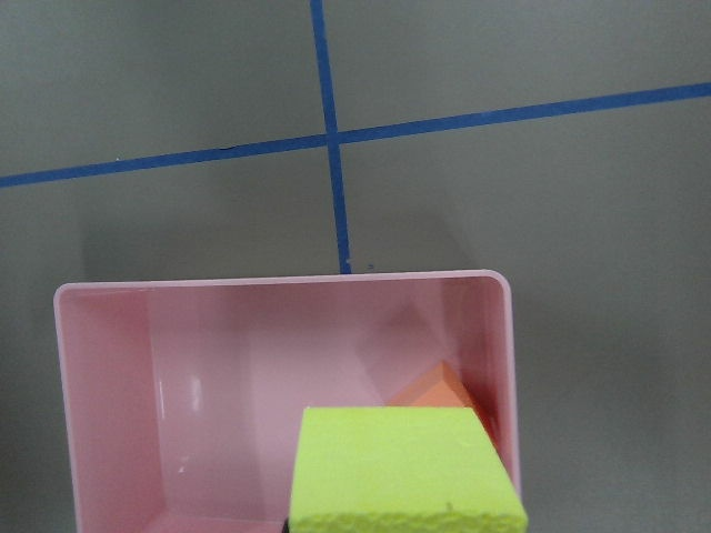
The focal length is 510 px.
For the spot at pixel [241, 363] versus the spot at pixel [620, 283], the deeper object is the spot at pixel [241, 363].
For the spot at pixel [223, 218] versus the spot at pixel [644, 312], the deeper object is the spot at pixel [223, 218].
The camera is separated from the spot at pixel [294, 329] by 45 cm.
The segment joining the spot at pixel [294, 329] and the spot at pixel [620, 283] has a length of 27 cm.
